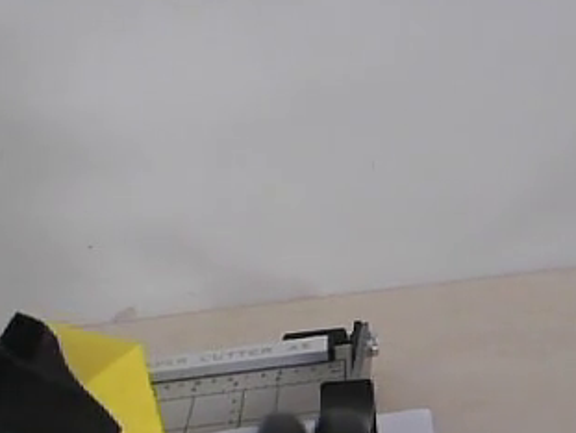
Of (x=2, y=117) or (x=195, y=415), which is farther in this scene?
(x=2, y=117)

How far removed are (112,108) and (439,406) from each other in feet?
1.016

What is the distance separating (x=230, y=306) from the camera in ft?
2.362

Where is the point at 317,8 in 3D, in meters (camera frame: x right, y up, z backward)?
(0.020, 0.140, -0.614)

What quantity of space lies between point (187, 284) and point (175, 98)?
5.93 inches

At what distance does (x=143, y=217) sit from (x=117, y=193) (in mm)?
26

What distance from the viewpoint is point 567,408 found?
0.529 meters

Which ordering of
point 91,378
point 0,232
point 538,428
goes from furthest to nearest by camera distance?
point 0,232
point 538,428
point 91,378

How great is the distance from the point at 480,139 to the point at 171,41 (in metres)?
0.227

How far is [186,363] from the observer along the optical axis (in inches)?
22.20

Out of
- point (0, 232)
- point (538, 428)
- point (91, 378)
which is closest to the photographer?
point (91, 378)

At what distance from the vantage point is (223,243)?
69.8 centimetres

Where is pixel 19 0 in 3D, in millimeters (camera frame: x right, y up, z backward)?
(-182, 147, -632)

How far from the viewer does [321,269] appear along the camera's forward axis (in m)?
0.700

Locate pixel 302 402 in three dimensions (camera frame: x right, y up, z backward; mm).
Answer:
(8, -105, -516)

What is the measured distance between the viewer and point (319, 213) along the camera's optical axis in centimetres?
68.1

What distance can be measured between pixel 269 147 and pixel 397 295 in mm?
148

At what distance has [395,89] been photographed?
0.634 meters

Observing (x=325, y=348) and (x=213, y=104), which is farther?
(x=213, y=104)

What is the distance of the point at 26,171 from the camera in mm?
687

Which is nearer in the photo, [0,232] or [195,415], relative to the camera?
[195,415]

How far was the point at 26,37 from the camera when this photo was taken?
0.643 metres

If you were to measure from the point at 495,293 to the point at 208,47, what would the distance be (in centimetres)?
27.1
